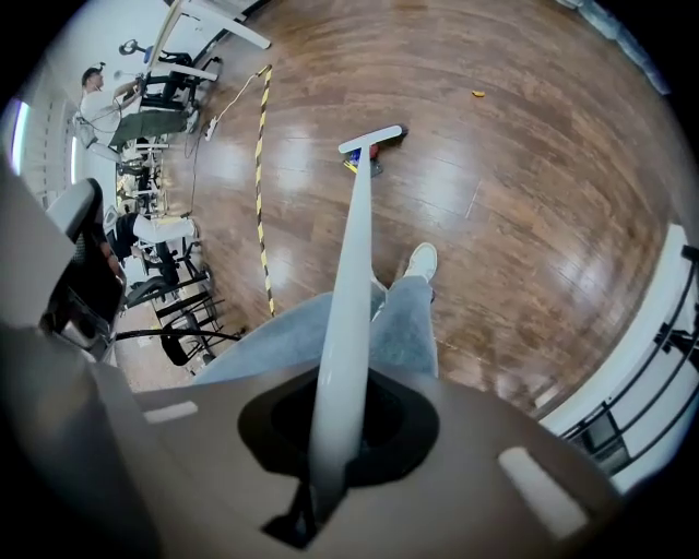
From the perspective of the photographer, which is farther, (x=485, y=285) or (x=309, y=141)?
(x=309, y=141)

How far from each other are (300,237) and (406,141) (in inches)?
25.75

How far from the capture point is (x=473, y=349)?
1.990ft

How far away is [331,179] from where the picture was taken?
0.669 metres

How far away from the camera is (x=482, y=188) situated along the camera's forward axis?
43.3cm

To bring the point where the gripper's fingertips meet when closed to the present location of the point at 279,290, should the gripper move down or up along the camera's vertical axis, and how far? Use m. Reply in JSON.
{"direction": "down", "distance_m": 0.054}

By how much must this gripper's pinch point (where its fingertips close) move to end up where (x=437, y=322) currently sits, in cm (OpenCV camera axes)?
(40.8, 15.6, 54.8)

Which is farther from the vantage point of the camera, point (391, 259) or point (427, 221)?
point (391, 259)

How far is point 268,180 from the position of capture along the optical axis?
2.712ft

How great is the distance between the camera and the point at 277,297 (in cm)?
109.0

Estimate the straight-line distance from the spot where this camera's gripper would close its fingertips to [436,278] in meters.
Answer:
0.620

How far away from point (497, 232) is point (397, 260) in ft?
1.305

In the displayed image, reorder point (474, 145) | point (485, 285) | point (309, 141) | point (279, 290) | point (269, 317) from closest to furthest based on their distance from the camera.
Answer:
point (474, 145), point (485, 285), point (309, 141), point (279, 290), point (269, 317)

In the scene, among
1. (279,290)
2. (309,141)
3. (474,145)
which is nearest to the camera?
(474,145)

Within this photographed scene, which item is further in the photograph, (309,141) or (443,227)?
(309,141)

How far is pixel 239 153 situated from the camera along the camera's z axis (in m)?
0.865

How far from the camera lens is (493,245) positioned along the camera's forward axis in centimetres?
47.2

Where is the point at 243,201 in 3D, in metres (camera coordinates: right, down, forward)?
(-0.713, -0.510, 0.975)

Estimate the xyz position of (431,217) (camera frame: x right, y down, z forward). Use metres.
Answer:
(0.316, -0.211, 0.547)

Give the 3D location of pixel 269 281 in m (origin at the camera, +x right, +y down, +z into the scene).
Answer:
(-0.533, 0.042, 1.081)

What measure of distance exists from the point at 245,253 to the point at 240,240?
10.6 centimetres

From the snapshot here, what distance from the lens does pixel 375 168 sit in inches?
22.66

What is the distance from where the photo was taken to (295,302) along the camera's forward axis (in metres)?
1.024

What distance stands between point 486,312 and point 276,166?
1.235 meters

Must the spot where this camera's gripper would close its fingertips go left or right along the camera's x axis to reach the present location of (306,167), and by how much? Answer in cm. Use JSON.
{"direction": "left", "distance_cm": 18.4}

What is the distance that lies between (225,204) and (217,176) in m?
0.288

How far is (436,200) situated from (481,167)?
8.03 inches
